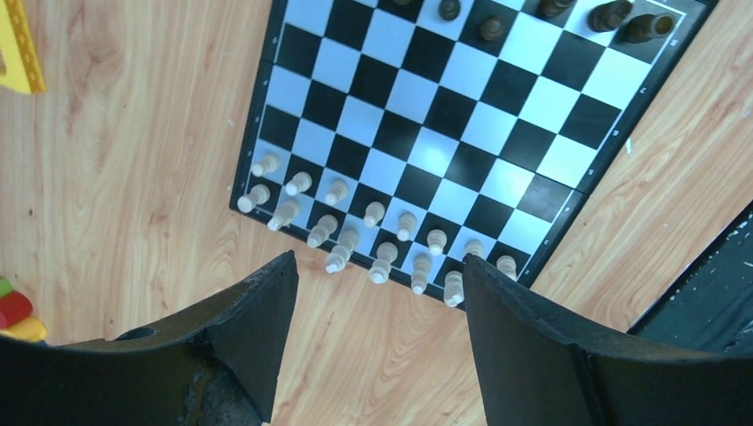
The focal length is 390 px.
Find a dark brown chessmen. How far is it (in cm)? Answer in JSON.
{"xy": [493, 26], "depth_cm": 25.0}
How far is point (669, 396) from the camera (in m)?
0.048
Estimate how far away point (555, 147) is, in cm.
28.5
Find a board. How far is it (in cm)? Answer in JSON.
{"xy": [466, 128], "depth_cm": 29.3}
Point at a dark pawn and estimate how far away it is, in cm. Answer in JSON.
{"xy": [649, 27], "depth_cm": 22.4}
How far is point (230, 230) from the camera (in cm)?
39.1
